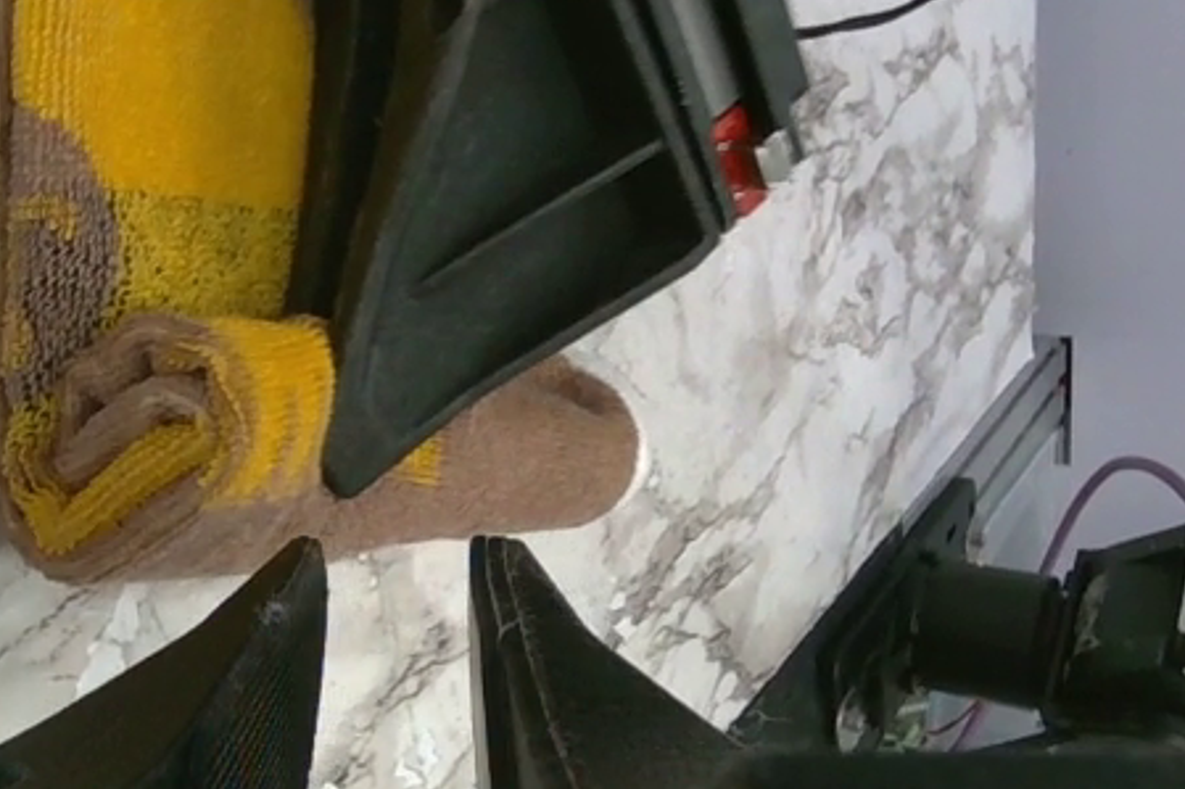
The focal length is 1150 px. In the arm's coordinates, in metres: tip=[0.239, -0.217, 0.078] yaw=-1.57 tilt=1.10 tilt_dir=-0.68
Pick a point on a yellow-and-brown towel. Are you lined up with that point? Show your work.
Yellow-and-brown towel: pixel (149, 370)
Spot straight below the gripper: (218, 525)
Gap right in the image ~ -0.003 m
Gap up in the image ~ 0.023 m
Image right, in the arm's axes = (cos(yaw), sin(yaw)) = (cos(-1.57), sin(-1.57)) = (0.001, -1.000)
Image up, in the arm's axes = (-sin(yaw), cos(yaw)) = (1.000, 0.001)
Move = gap right * image right + gap up * image up = -0.003 * (0.001, -1.000) + 0.023 * (1.000, 0.001) = (0.023, 0.003) m
Target = tip + move = (0.239, -0.217) + (0.023, 0.003) = (0.262, -0.214) m
Length of the move = sqrt(0.023**2 + 0.003**2) = 0.023 m
Lined up (within 0.02 m)? 0.023 >= 0.02, so no
